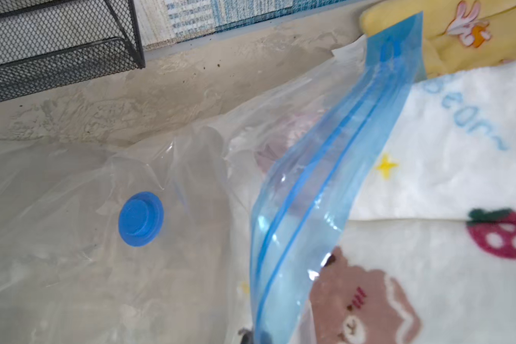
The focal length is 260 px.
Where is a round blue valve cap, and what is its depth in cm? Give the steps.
Location: (143, 214)
Endpoints: (137, 246), (144, 192)
Apparent size = √((144 − 137)² + (246 − 192)²) = 54 px
Actual size ≈ 6.2 cm
Distance = focal length × actual size ÷ apparent size = 260 × 6.2 ÷ 54 = 29.9 cm
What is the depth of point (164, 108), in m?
0.360
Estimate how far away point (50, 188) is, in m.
0.336
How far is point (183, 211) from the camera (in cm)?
32.0
